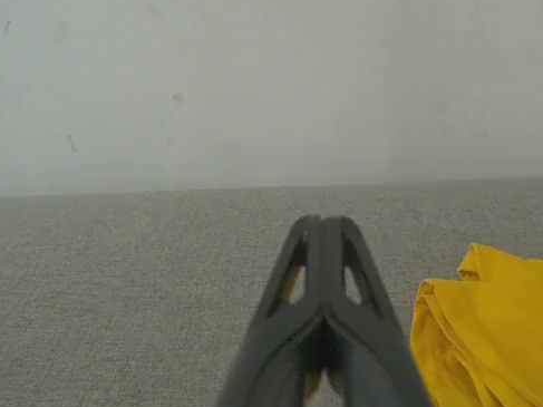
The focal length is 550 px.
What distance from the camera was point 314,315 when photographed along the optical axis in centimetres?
7.9

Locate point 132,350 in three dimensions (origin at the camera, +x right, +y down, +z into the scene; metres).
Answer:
(-0.073, 0.077, 0.303)

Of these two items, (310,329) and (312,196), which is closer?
(310,329)

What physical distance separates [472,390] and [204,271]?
0.18 meters

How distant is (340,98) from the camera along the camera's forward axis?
551 millimetres

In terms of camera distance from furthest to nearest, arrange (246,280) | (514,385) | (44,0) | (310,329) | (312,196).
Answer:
(44,0) → (312,196) → (246,280) → (514,385) → (310,329)

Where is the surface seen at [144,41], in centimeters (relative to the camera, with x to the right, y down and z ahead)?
(-12.4, -15.9, 54.2)

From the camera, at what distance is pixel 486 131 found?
0.55 metres

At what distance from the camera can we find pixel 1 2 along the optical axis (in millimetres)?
536

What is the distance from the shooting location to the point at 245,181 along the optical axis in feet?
2.02

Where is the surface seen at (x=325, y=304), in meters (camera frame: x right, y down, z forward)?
(0.008, 0.015, 0.081)

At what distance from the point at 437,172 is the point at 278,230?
258mm

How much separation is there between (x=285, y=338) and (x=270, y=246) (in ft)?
1.01

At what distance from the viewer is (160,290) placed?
1.135 ft

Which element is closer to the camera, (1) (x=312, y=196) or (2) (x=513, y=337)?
(2) (x=513, y=337)

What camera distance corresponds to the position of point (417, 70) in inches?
20.71

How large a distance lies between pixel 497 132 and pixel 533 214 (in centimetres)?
17.6

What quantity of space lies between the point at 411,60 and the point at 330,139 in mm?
119

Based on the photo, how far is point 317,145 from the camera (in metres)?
0.58

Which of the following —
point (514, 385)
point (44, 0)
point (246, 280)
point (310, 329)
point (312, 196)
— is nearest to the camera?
point (310, 329)

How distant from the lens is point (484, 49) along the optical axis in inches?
19.96

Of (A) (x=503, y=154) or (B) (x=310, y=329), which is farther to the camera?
(A) (x=503, y=154)

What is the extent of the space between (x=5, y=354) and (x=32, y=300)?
0.143 ft
